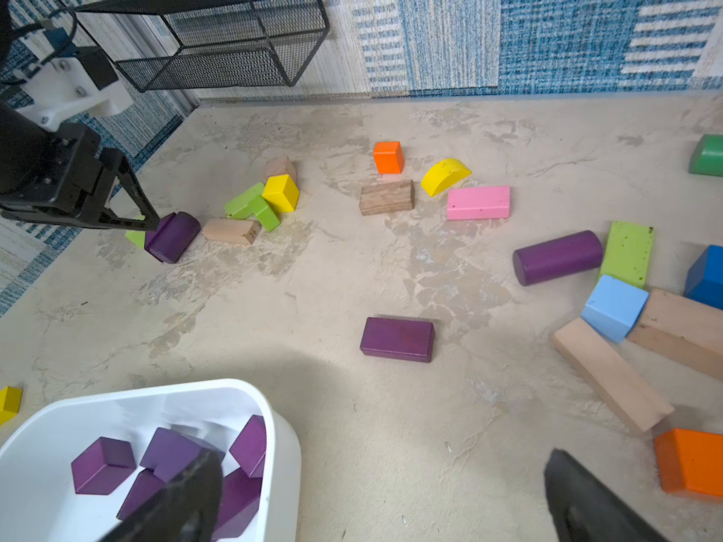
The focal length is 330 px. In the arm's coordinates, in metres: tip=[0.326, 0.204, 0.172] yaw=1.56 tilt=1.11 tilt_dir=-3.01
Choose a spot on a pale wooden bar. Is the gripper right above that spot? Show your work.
Pale wooden bar: pixel (231, 232)
Going straight down, the gripper lands at: (446, 515)
Gap right in the image ≈ -0.232 m
Gap up in the image ≈ 0.272 m
Image right, in the arm's axes = (cos(yaw), sin(yaw)) = (cos(1.56), sin(1.56)) = (0.011, 1.000)
Image up, in the arm's axes = (-sin(yaw), cos(yaw)) = (-1.000, 0.011)
Move = gap right × image right + gap up × image up = -0.232 × (0.011, 1.000) + 0.272 × (-1.000, 0.011) = (-0.275, -0.229) m
Target = tip + move = (0.326, 0.204) + (-0.275, -0.229) = (0.051, -0.025) m
Distance to move = √((-0.275)² + (-0.229)²) = 0.358 m
Lined up (within 0.02 m)? 0.358 ≥ 0.02, so no
